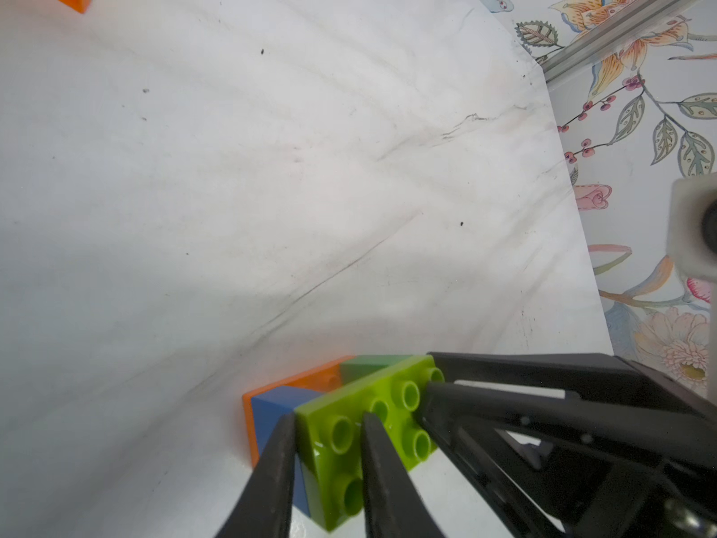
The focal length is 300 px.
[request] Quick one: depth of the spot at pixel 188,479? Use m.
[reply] 0.11 m
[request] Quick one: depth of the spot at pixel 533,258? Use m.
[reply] 0.37 m
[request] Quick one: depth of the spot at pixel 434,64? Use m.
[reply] 0.32 m
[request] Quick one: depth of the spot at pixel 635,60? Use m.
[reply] 0.56 m
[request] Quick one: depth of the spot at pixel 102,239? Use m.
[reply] 0.11 m
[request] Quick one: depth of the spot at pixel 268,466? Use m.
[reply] 0.07 m
